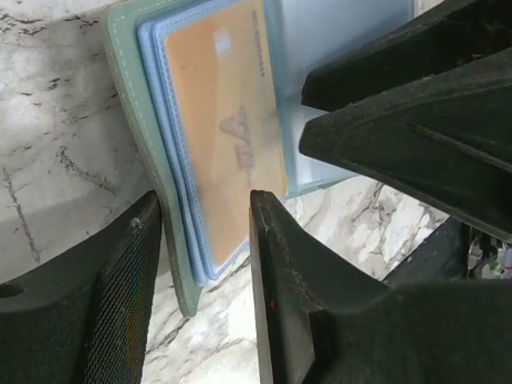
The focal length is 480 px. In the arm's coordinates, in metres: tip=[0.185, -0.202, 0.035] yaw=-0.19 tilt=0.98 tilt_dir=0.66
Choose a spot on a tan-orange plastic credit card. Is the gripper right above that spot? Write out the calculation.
Tan-orange plastic credit card: at (216, 49)
Spot straight below the gripper: (187, 194)
Error right in the image ≈ 0.014 m
Error up in the image ≈ 0.047 m
Image right, in the arm's axes = (cos(yaw), sin(yaw)) = (cos(-0.19), sin(-0.19)) = (0.982, -0.189)
Image up, in the arm's axes = (-sin(yaw), cos(yaw)) = (0.189, 0.982)
Move = error right × image right + error up × image up = 0.014 × (0.982, -0.189) + 0.047 × (0.189, 0.982) = (0.023, 0.044) m
New position = tip + move = (0.185, -0.202) + (0.023, 0.044) = (0.208, -0.158) m
Length of the move = √(0.023² + 0.044²) = 0.050 m
Lined up (within 0.02 m)? 0.050 ≥ 0.02, so no
